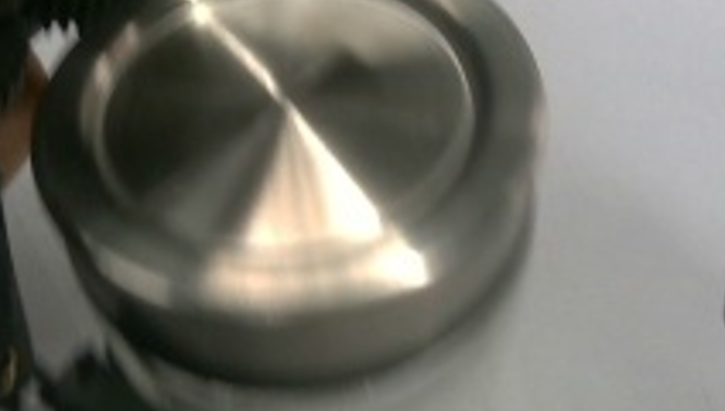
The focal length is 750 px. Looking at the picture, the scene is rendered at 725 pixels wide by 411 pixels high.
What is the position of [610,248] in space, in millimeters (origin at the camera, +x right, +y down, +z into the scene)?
(84, 14, 263)

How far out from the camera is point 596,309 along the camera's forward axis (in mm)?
250

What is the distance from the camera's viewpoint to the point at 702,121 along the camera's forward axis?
29.5cm

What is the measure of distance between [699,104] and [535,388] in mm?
141

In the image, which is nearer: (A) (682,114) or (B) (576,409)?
(B) (576,409)

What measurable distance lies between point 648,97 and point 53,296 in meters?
0.24

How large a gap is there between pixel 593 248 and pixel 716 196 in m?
0.05

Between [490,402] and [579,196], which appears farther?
[579,196]

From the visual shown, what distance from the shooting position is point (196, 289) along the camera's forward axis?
2.79 inches

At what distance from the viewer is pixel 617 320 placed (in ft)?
0.81

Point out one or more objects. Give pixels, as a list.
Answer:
- lid (295,142)

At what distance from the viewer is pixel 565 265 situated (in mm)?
260

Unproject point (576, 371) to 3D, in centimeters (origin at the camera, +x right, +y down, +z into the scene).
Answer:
(6.4, 5.0, 23.8)

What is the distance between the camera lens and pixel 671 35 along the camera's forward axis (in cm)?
32.5

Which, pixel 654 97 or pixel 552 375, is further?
pixel 654 97

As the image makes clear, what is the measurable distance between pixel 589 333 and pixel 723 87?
129 millimetres

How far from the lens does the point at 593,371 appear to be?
23.8 cm

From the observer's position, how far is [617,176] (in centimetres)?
28.1
